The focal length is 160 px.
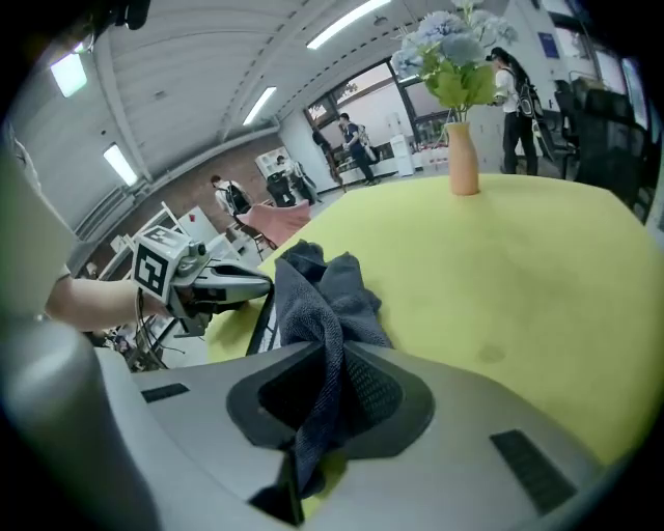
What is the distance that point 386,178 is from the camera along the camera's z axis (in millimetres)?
3303

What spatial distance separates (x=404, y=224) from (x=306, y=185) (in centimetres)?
419.3

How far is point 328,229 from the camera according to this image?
14.36 inches

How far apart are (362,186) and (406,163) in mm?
1156

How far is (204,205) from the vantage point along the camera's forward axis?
3.087 m

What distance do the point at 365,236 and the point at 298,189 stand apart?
4.066 m

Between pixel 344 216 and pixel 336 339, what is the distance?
34.0 centimetres

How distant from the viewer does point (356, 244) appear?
0.265m

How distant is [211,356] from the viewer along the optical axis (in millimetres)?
197

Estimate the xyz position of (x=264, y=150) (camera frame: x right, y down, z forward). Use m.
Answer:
(-2.007, -3.368, 3.797)

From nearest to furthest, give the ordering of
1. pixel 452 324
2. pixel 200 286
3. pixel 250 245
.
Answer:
pixel 452 324 < pixel 200 286 < pixel 250 245

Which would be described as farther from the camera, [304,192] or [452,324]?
[304,192]

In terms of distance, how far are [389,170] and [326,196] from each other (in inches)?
72.50

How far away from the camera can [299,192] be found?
3.793 meters

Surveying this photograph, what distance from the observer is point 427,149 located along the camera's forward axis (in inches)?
94.92

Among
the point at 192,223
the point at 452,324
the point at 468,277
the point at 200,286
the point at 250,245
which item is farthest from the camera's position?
the point at 250,245

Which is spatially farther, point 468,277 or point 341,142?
point 341,142

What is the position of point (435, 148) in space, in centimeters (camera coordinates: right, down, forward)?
(200.1, -227.5, 231.5)

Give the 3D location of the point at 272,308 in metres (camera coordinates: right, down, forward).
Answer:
(-0.085, 0.061, 0.211)

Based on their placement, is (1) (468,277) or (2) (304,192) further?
(2) (304,192)

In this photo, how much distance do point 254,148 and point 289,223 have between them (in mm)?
3837

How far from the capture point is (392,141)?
2.557 m

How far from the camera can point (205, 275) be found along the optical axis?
7.24 inches
